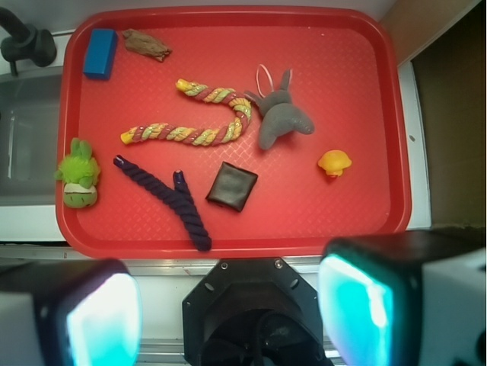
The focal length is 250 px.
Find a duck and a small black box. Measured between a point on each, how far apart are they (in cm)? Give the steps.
Duck: pixel (334, 163), depth ≈ 29.5 cm
Small black box: pixel (231, 186), depth ≈ 29.4 cm
Difference across the image ≈ 12.4 cm
Depth difference = 29.5 - 29.4 = 0.1 cm
Straight-line distance = sqrt(difference across the image^2 + depth difference^2) = sqrt(12.4^2 + 0.1^2) = 12.4 cm
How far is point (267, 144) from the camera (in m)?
0.285
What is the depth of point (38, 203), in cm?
31.3
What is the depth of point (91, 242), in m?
0.294
